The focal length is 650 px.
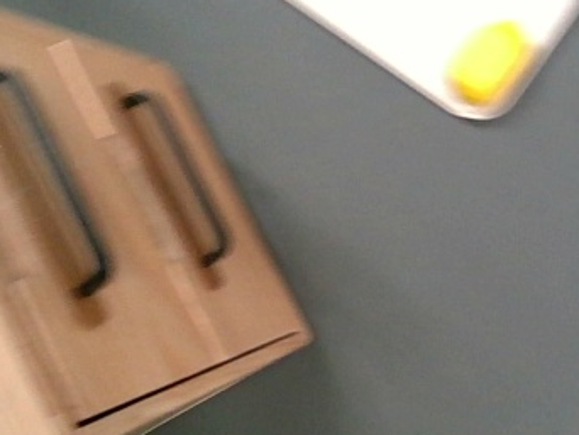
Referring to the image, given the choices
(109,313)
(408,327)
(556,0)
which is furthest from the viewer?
(408,327)

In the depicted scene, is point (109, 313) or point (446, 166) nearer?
point (109, 313)

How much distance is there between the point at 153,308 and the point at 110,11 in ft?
1.362

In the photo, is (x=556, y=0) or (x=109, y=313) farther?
(x=556, y=0)

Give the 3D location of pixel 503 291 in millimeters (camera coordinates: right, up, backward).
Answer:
(200, -70, -588)

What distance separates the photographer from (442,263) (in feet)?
2.009

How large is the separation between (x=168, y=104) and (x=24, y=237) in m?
0.285

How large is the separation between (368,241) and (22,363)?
1.161 ft

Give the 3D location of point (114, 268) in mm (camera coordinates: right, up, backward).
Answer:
(-118, -36, -472)

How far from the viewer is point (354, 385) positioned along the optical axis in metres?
0.658

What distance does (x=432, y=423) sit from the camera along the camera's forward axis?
62.3cm

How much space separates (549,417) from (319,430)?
0.239 metres

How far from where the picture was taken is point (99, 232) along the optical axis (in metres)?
0.455

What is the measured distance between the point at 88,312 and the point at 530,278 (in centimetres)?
37.5

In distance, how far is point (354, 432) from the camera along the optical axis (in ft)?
2.166

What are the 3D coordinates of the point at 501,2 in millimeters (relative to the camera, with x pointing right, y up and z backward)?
(193, 196, -581)

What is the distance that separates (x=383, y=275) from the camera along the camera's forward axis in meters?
0.640

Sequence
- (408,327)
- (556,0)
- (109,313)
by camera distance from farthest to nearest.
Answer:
(408,327) > (556,0) > (109,313)

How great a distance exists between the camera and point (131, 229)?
0.515 m

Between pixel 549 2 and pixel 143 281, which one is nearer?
pixel 143 281

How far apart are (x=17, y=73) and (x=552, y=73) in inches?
16.91

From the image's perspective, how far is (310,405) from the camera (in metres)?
0.681

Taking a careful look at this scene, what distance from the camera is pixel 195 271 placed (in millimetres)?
562
